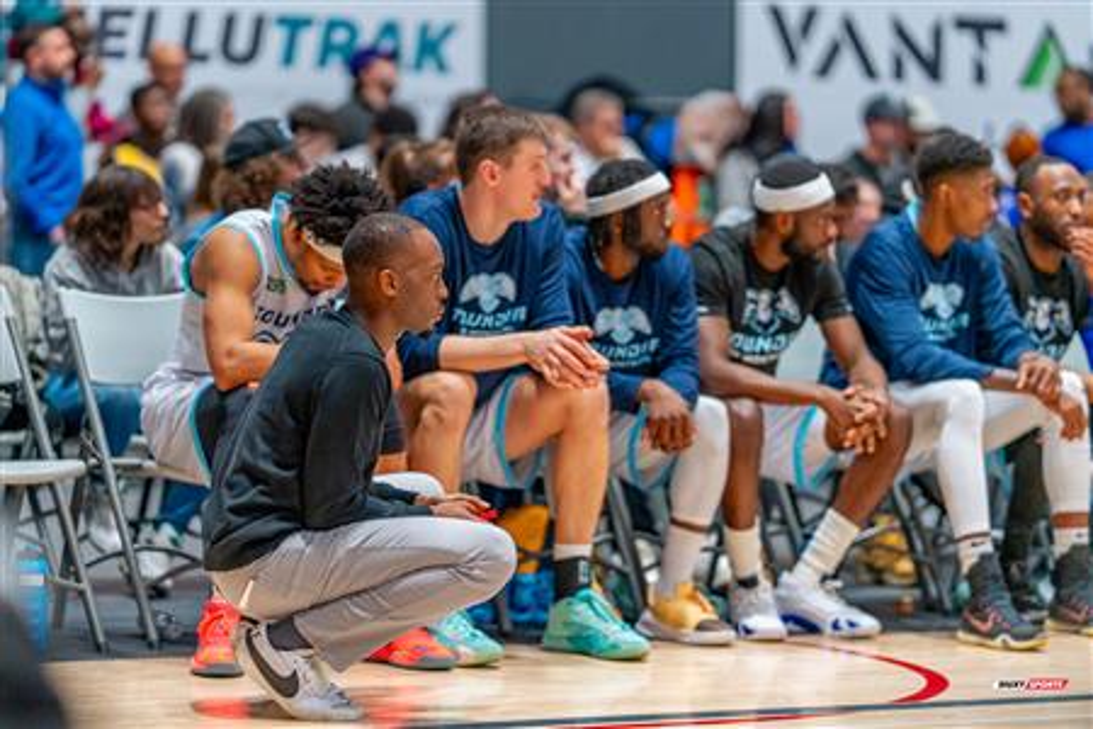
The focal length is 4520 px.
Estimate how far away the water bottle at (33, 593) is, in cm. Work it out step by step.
Edges: (34, 551), (39, 648)
True size parallel to the image plane: about 24.4 cm
Apparent size = sqrt((39 - 34)^2 + (648 - 551)^2) = 97 px
Distance from the camera = focal length * true size / apparent size = 4520 * 24.4 / 97 = 1137.0 cm
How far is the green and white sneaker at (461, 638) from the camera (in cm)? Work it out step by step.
Edges: (447, 616), (490, 665)
True size parallel to the image plane: about 16.6 cm
Apparent size = sqrt((490 - 447)^2 + (665 - 616)^2) = 65 px
Distance from the camera = focal length * true size / apparent size = 4520 * 16.6 / 65 = 1154.3 cm
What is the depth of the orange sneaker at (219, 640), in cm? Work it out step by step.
Edges: (215, 593), (214, 677)
True size parallel to the image plane: about 20.4 cm
Apparent size = sqrt((215 - 214)^2 + (677 - 593)^2) = 84 px
Distance from the camera = focal length * true size / apparent size = 4520 * 20.4 / 84 = 1097.7 cm
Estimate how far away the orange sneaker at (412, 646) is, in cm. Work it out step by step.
Edges: (367, 658), (457, 658)
True size parallel to the image plane: about 22.6 cm
Apparent size = 457 - 367 = 90 px
Distance from the camera = focal length * true size / apparent size = 4520 * 22.6 / 90 = 1135.0 cm
